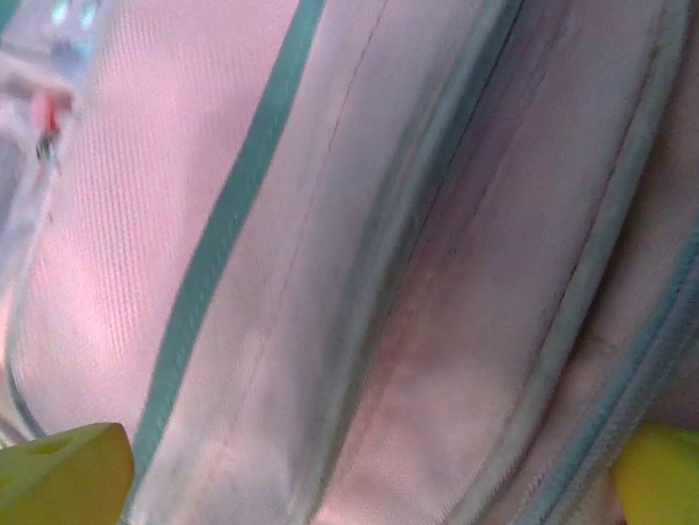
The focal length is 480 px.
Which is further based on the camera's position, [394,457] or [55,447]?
[394,457]

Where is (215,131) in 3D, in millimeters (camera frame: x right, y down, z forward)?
(-37, -36, 133)

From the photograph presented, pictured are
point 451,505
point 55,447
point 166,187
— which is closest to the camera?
point 55,447

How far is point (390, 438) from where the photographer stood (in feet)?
0.363

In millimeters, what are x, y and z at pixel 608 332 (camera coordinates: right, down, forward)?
(48, 13, 87)

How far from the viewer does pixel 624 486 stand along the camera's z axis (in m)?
0.088

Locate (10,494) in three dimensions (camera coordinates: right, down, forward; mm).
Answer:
(-47, 32, 67)

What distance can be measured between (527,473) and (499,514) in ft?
0.037

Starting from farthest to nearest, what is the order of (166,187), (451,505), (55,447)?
(166,187), (451,505), (55,447)

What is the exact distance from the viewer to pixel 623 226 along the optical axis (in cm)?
8.8

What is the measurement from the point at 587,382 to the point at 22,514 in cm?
9.4

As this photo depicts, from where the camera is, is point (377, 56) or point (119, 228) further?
point (119, 228)

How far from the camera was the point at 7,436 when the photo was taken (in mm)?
210

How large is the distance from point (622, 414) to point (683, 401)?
1.5cm

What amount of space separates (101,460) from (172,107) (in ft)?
0.309

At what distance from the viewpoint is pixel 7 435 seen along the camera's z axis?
0.210m

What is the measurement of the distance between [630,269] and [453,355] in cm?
3.8

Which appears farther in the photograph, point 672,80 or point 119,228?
point 119,228

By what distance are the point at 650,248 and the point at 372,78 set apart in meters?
0.063

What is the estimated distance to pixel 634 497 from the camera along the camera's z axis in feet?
0.277

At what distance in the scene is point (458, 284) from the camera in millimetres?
101

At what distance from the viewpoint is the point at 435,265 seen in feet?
0.337

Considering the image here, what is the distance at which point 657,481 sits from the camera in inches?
3.05
